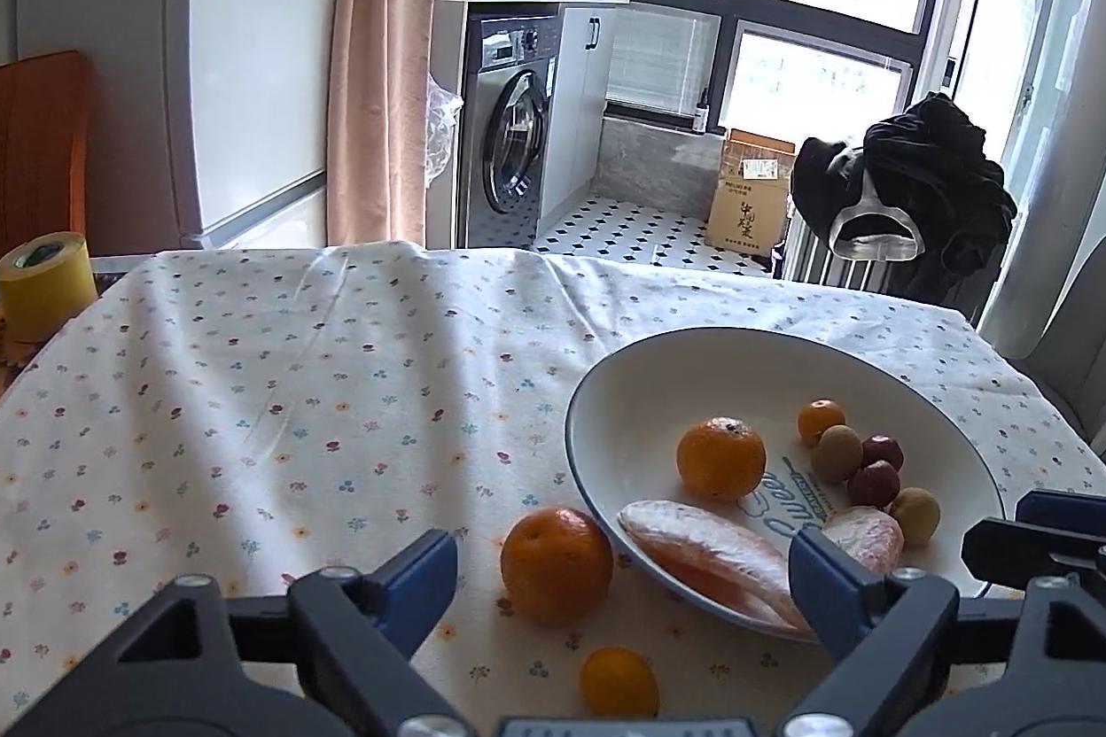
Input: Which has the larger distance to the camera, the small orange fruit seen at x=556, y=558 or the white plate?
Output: That's the white plate.
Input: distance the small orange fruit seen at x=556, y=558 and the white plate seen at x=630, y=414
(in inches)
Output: Around 4 inches.
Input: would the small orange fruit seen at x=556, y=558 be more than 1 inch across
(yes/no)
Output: Yes
